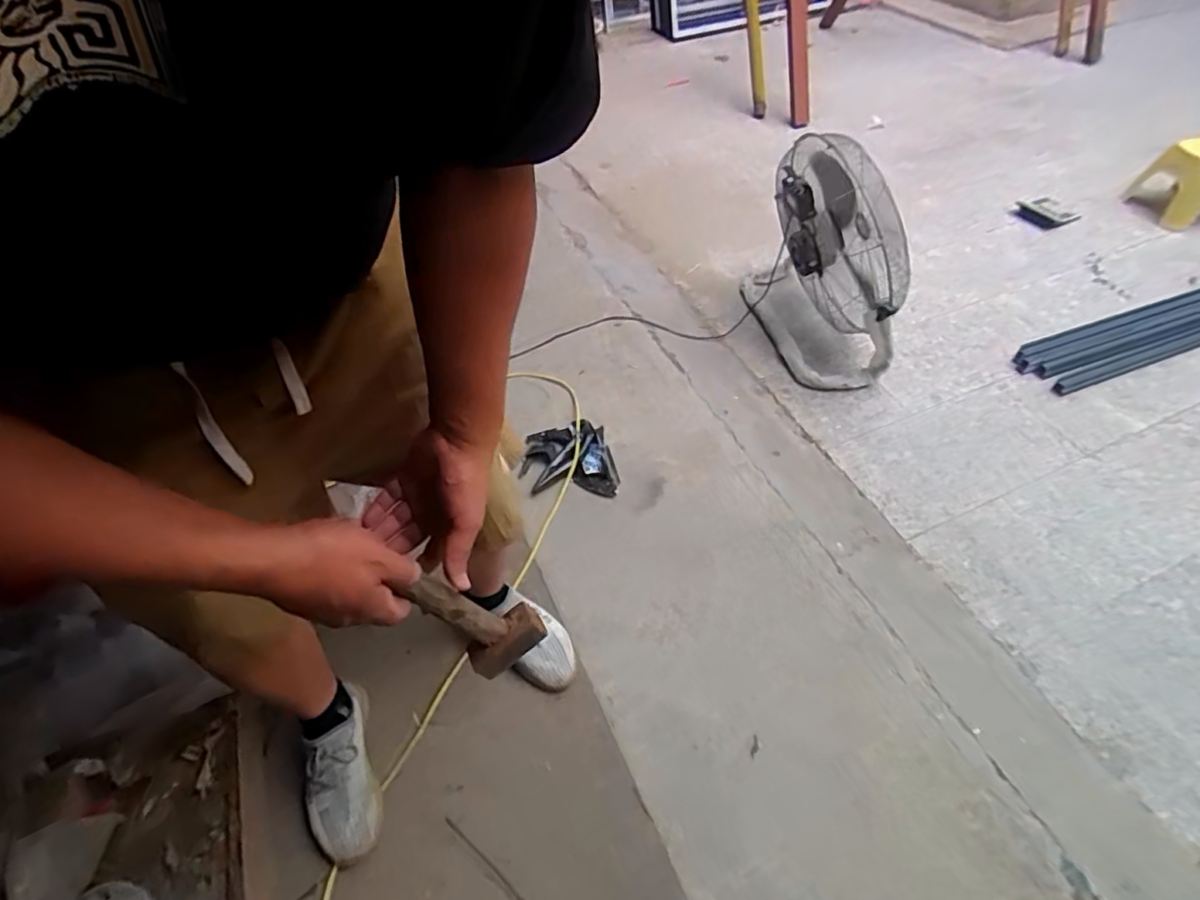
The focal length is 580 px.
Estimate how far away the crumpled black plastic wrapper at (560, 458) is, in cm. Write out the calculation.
Edges: (519, 472), (618, 473)
True size ≈ 24.1 cm
Size in pixels = √((618 - 519)² + (473 - 472)²) = 99 px
Distance = focal length × true size / size in pixels = 580 × 24.1 / 99 = 141.2 cm
